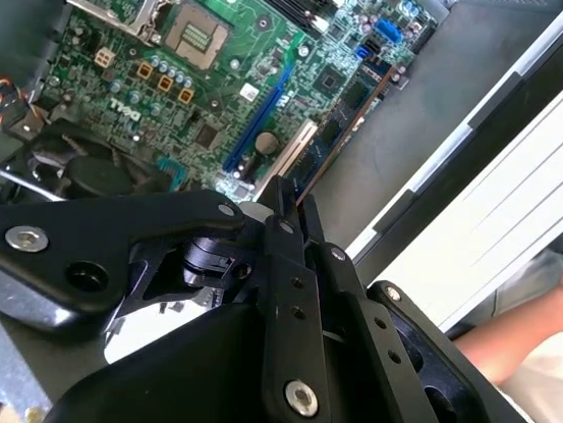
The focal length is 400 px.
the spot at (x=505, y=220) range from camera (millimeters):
454
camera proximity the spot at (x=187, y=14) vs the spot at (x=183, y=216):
spot at (x=183, y=216)
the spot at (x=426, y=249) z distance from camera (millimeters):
463
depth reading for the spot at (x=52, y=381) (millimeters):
60
